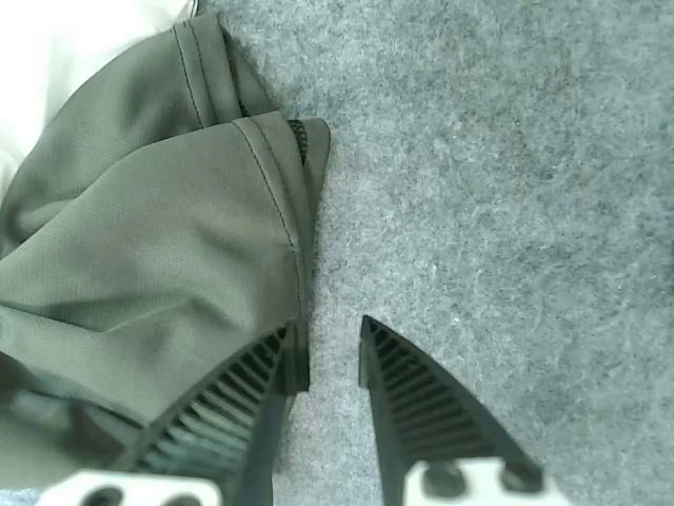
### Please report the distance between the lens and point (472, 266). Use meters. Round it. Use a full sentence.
The camera sees point (472, 266) at a depth of 0.23 m.

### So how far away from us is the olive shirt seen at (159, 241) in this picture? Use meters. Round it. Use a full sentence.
Seen from the camera, the olive shirt seen at (159, 241) lies at a depth of 0.19 m.

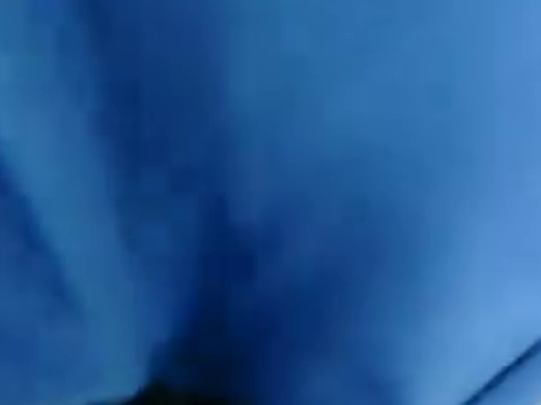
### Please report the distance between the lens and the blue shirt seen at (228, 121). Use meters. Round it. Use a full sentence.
The camera sees the blue shirt seen at (228, 121) at a depth of 0.11 m.

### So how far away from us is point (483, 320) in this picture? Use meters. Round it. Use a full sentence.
Seen from the camera, point (483, 320) lies at a depth of 0.12 m.

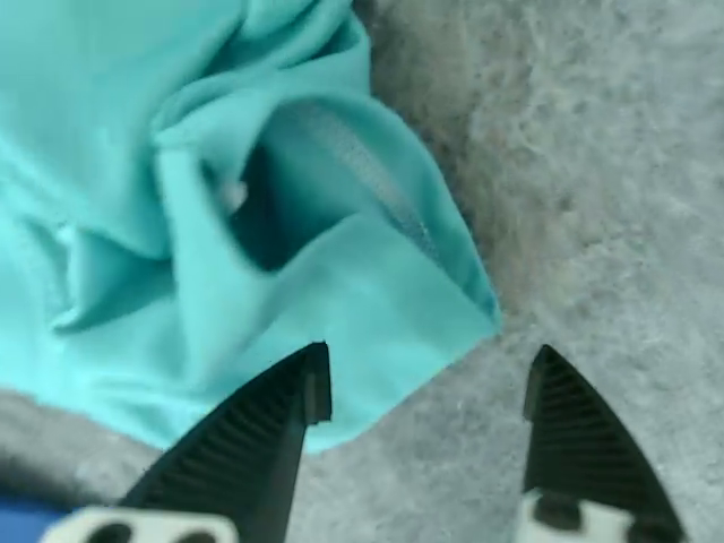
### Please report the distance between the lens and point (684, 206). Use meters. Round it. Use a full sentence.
The camera sees point (684, 206) at a depth of 0.14 m.

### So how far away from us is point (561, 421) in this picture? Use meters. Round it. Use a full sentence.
Seen from the camera, point (561, 421) lies at a depth of 0.10 m.

